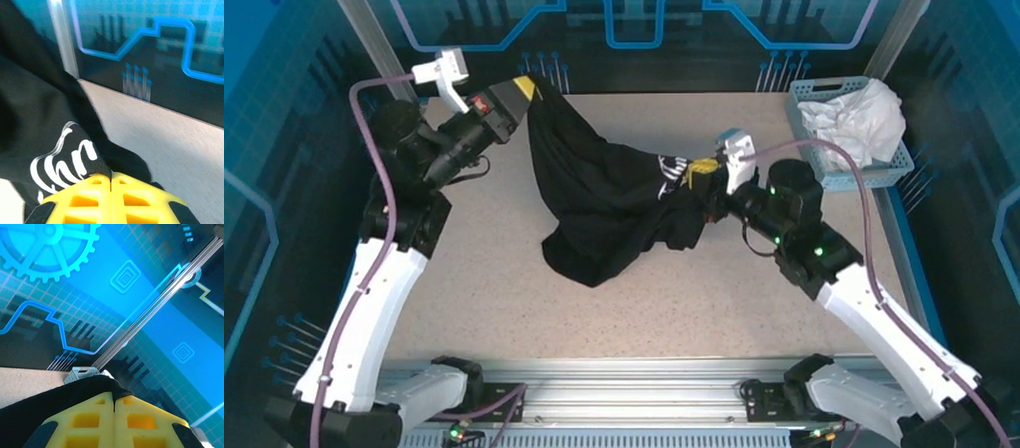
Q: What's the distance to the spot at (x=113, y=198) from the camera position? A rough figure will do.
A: 0.07 metres
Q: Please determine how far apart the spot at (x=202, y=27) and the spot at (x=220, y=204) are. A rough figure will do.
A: 0.42 metres
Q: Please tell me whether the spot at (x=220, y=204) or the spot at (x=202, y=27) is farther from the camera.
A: the spot at (x=202, y=27)
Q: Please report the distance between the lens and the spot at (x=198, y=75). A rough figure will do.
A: 0.53 metres
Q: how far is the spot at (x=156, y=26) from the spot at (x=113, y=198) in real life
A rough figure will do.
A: 0.57 metres
